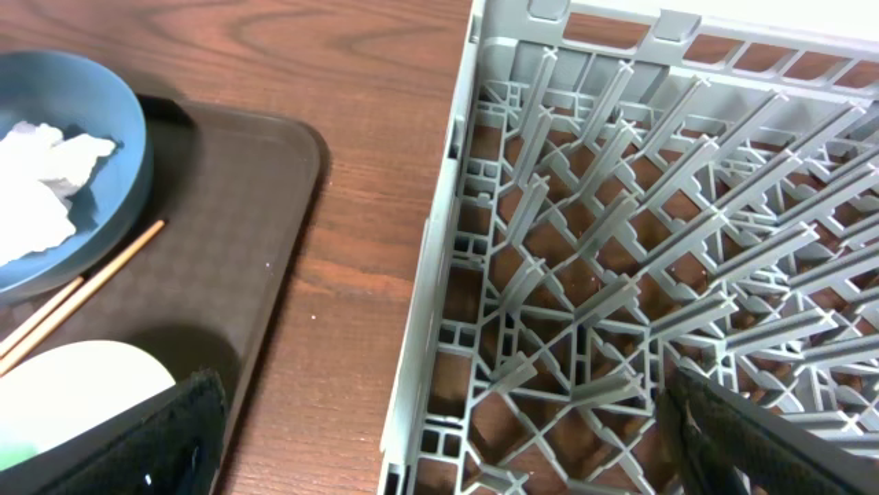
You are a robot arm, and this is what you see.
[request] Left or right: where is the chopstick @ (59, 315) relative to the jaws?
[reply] left
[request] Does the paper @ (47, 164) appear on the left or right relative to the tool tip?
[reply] left
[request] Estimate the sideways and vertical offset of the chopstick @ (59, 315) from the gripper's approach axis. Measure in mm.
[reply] left 254 and down 95
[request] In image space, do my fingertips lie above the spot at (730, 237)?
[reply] no
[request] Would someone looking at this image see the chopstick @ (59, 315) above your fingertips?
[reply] yes
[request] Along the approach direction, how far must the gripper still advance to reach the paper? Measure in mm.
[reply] 241
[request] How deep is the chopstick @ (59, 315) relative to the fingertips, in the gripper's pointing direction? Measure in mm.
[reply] 177
